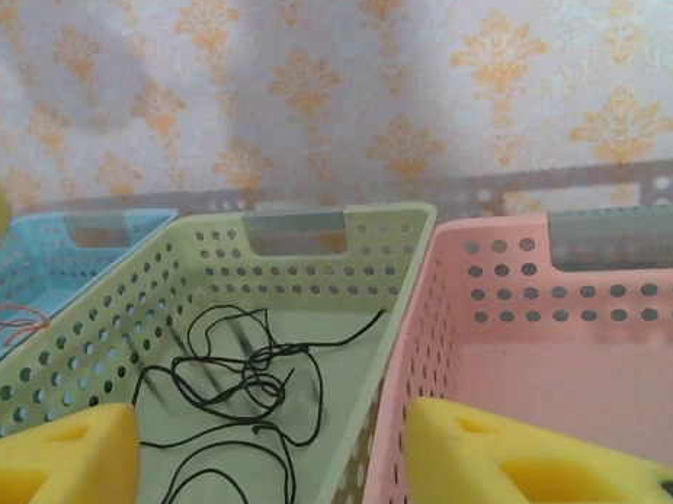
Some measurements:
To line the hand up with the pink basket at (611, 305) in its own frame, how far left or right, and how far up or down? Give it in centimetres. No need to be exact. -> Right: 19 centimeters, then down: 11 centimeters.
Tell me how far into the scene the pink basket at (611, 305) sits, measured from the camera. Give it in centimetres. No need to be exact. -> 32 centimeters.
